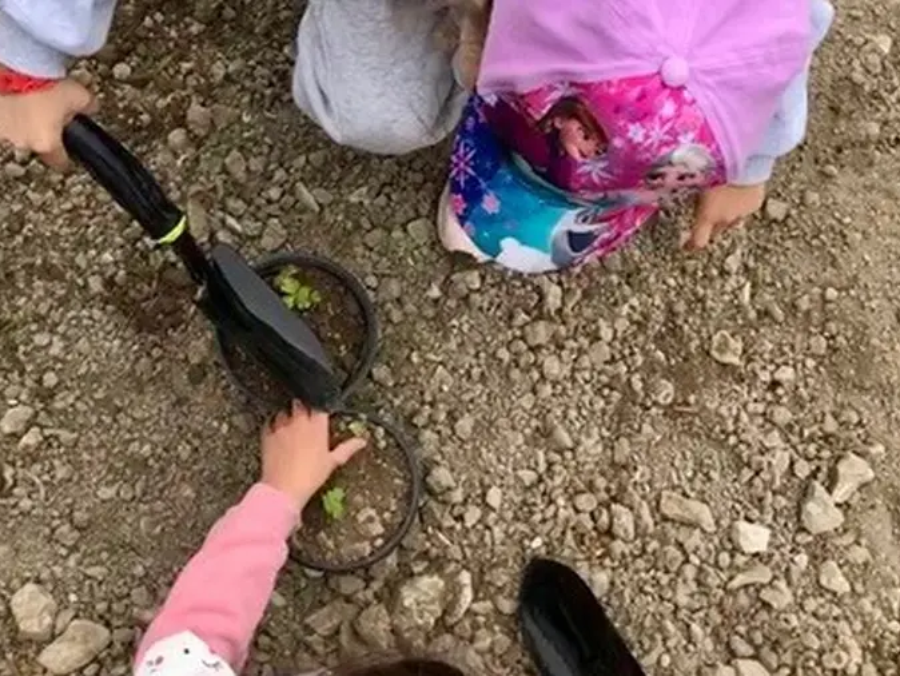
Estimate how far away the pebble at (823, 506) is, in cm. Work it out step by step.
Edges: (808, 485), (840, 527)
True span ~ 5.1 cm
Span in pixels = sqrt((840 - 808)**2 + (527 - 485)**2) = 53 px
Focal length ~ 1630 px
Distance from the camera = focal length * true span / span in pixels = 1630 * 5.1 / 53 = 156.8 cm
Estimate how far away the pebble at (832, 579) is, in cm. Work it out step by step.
Edges: (823, 562), (843, 594)
True span ~ 3.7 cm
Span in pixels = sqrt((843 - 823)**2 + (594 - 562)**2) = 38 px
Distance from the camera = focal length * true span / span in pixels = 1630 * 3.7 / 38 = 158.7 cm
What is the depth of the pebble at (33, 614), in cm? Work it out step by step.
Edges: (33, 582), (33, 640)
True span ~ 5.4 cm
Span in pixels = 640 - 582 = 58 px
Distance from the camera = focal length * true span / span in pixels = 1630 * 5.4 / 58 = 151.8 cm
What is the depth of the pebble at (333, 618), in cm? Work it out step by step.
Edges: (314, 634), (353, 604)
True span ~ 4.6 cm
Span in pixels = sqrt((353 - 314)**2 + (634 - 604)**2) = 49 px
Distance from the camera = focal length * true span / span in pixels = 1630 * 4.6 / 49 = 153.0 cm
